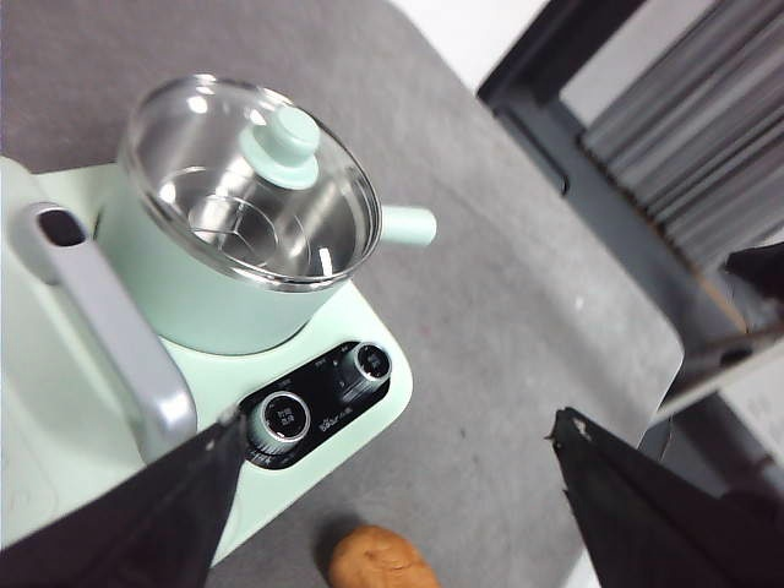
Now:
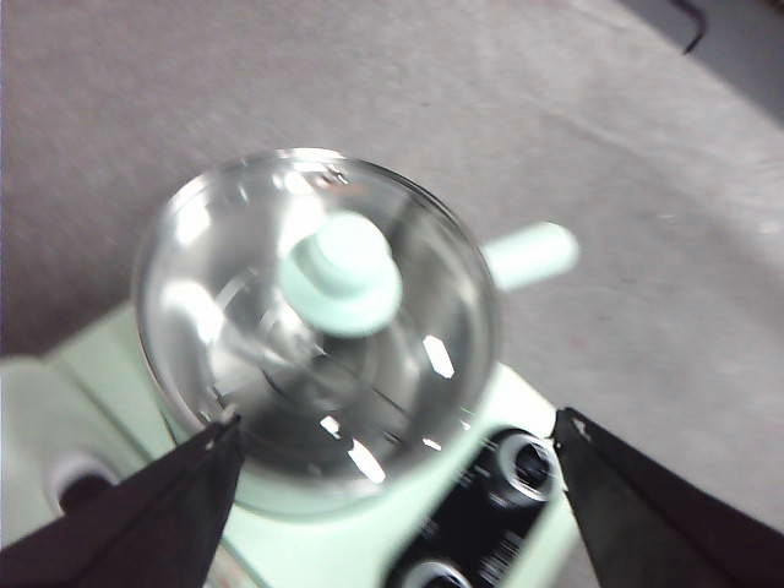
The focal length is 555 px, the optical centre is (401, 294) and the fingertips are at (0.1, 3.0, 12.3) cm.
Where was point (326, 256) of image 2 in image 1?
[283, 124]
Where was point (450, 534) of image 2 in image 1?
[297, 390]
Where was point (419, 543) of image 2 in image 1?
[273, 387]
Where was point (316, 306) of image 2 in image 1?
[263, 161]
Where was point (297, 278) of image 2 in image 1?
[253, 145]
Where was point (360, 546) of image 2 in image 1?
[228, 377]
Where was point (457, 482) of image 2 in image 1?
[310, 361]
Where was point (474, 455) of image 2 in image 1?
[328, 349]
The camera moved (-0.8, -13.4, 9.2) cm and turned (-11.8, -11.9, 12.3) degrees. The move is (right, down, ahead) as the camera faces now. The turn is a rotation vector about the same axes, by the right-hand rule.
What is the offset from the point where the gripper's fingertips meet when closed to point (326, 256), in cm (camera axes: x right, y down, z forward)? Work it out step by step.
Match in image 1: (283, 124)
Lens distortion: small
Without the rotation = (283, 124) rotated by (11.8, 11.9, -12.3) degrees = (347, 16)
Disparity in y = 16 − 256 = -240 px
Pixels from centre = 16 − 294 = -278 px
Depth = (focal length × move down − pixels from centre × move ahead) / disparity = (555 × (-13.4) − (-278) × 9.2) / (-240) = (-7437 − (-2557.6)) / (-240) = -4879.4 / (-240) = 20.3 cm
Right of the camera = (x − centre x) × depth / focal length = (326 − 401) × 20.3 / 555 = -2.7 cm
Down from the camera = (y − centre y) × depth / focal length = (256 − 294) × 20.3 / 555 = -1.4 cm
From the fingertips = (right, down, depth) − fingertips = (-2.7, -1.4, 20.3) − (0.1, 3.0, 12.3) = (-2.8, -4.4, 8.0) cm
If I closed now, would that point be between the fingertips? no
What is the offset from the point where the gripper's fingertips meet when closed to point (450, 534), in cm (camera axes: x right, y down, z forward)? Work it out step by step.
Match in image 1: (297, 390)
Lens distortion: small
Without the rotation = (297, 390) rotated by (11.8, 11.9, -12.3) degrees = (424, 282)
Disparity in y = 282 − 534 = -252 px
Pixels from centre = 282 − 294 = -12 px
Depth = (focal length × move down − pixels from centre × move ahead) / disparity = (555 × (-13.4) − (-12) × 9.2) / (-252) = (-7437 − (-110.4)) / (-252) = -7326.6 / (-252) = 29.1 cm
Right of the camera = (x − centre x) × depth / focal length = (450 − 401) × 29.1 / 555 = 2.6 cm
Down from the camera = (y − centre y) × depth / focal length = (534 − 294) × 29.1 / 555 = 12.6 cm
From the fingertips = (right, down, depth) − fingertips = (2.6, 12.6, 29.1) − (0.1, 3.0, 12.3) = (2.5, 9.6, 16.8) cm
If I closed now, would that point be between the fingertips? no
